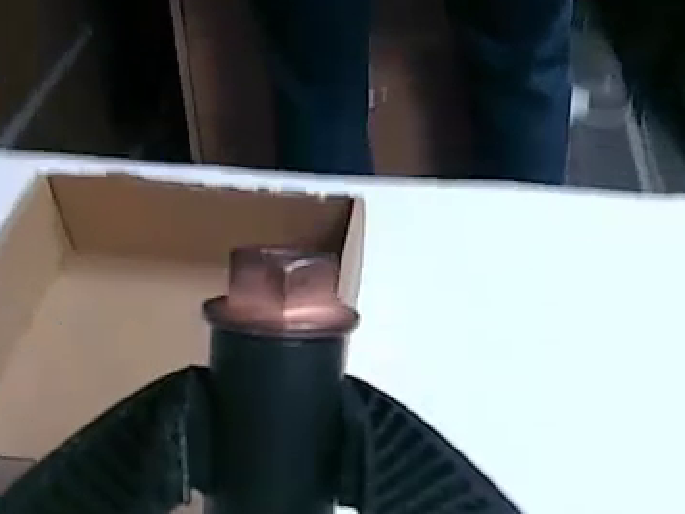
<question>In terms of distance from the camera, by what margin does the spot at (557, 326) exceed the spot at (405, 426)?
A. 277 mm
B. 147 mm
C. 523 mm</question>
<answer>A</answer>
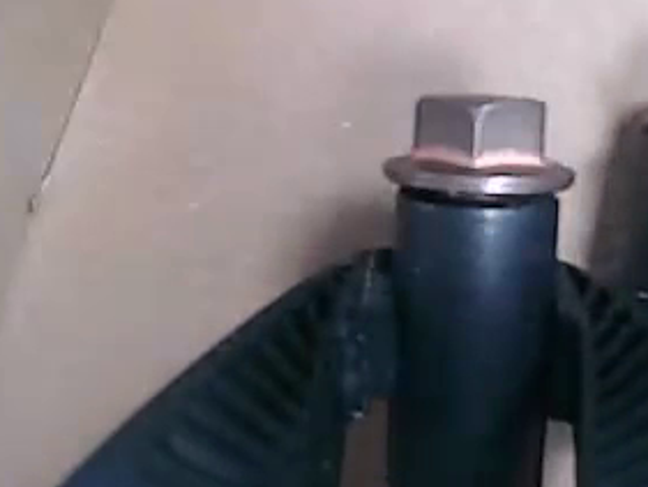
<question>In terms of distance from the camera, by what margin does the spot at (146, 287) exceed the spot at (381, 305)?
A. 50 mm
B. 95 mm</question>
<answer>A</answer>
